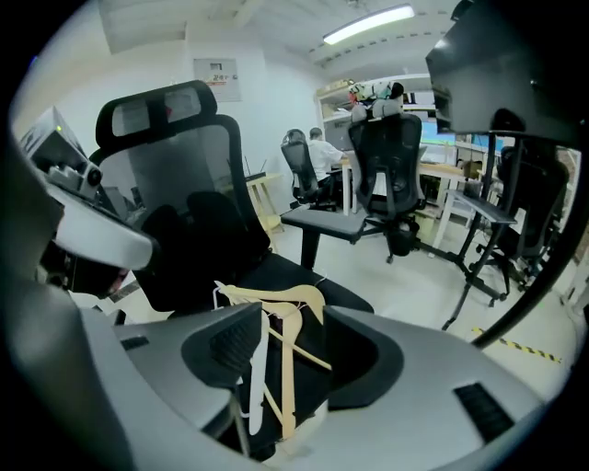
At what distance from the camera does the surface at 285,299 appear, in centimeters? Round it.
35
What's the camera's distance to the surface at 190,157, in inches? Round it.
13
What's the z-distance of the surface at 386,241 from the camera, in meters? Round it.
1.11
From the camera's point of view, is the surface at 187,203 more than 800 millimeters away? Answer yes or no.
No
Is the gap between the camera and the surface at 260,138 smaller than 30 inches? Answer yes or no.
No
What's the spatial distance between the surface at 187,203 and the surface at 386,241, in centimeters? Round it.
140
